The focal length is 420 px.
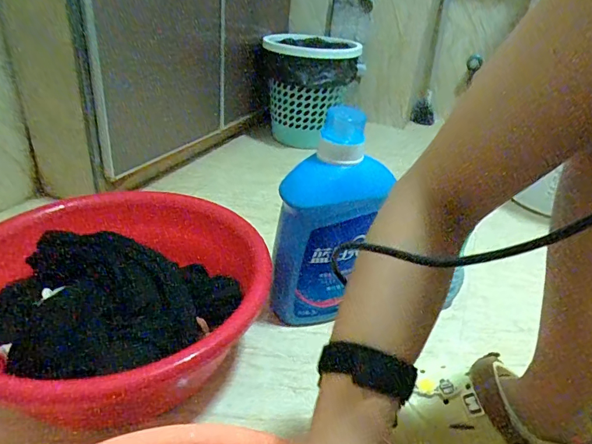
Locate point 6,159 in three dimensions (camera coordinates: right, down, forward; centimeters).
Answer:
(-51.5, -11.1, 75.6)

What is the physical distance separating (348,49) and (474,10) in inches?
27.85

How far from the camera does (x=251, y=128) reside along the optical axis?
3.841 ft

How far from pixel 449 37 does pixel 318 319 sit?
1.200 m

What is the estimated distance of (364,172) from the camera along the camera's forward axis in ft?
1.766

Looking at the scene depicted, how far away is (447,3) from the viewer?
1.354 meters

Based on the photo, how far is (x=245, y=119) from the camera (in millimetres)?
1110

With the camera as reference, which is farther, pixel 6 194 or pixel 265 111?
pixel 265 111

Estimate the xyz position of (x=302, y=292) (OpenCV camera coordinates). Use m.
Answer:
(0.009, 0.097, 0.582)

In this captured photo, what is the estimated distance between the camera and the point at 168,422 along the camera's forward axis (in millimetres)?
469

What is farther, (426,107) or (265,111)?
(426,107)

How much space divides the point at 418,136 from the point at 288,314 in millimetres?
1052

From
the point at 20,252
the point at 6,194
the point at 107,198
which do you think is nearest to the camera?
the point at 20,252

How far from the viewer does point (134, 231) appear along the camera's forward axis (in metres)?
0.553

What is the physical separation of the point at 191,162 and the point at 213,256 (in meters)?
0.482

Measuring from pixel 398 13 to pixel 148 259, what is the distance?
1.079 m

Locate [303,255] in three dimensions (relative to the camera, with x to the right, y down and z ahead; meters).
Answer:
(0.010, 0.043, 0.548)

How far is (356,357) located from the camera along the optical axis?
275 mm

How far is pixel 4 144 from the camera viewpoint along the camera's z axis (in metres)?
0.739

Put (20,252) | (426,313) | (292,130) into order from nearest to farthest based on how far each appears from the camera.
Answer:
(426,313), (20,252), (292,130)

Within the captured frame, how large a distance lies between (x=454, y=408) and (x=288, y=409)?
186 mm

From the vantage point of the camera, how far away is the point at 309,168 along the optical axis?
54.4cm

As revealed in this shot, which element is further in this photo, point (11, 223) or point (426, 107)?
point (426, 107)
